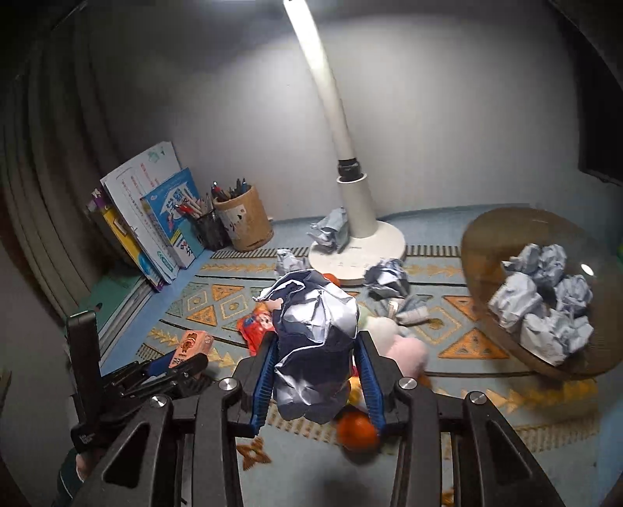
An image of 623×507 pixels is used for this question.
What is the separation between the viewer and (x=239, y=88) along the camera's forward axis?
34.1 cm

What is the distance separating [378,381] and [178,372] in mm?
202

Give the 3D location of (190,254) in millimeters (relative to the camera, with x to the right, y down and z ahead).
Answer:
(-311, -55, 548)

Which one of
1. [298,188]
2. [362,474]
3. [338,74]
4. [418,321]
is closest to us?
[362,474]

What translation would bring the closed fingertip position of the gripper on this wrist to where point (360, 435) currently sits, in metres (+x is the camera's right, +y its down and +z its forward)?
(0.036, 0.093, 0.032)

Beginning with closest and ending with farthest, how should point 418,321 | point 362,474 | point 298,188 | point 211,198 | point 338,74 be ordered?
point 362,474 → point 418,321 → point 338,74 → point 298,188 → point 211,198

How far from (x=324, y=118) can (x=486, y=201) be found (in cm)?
32.4

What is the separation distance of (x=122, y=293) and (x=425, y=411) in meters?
0.62

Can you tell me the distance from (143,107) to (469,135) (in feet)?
2.50

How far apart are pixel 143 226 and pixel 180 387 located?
0.43 metres

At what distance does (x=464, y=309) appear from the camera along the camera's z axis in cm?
25.5

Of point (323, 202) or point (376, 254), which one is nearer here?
point (376, 254)

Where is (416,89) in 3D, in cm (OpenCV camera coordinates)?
(15.8, -28.7, 26.2)

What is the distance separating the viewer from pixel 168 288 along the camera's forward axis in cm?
49.9

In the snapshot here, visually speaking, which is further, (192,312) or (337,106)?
(192,312)

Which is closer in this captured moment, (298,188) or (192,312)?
(192,312)

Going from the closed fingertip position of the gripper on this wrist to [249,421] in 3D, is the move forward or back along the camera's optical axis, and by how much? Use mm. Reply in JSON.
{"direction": "back", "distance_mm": 67}

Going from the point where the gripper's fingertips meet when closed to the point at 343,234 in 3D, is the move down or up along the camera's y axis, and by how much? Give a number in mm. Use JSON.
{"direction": "up", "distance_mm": 102}

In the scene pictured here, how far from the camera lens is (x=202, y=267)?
0.51 meters

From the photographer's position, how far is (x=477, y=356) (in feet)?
0.68

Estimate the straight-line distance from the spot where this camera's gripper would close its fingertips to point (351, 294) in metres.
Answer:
0.21

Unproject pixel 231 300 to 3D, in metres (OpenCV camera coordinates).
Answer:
(-0.143, 0.042, 0.395)

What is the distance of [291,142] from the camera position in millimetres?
400

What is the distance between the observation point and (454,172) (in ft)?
1.09

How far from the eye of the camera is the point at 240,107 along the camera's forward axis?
371mm

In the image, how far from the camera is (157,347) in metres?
0.35

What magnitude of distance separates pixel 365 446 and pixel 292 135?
0.47 meters
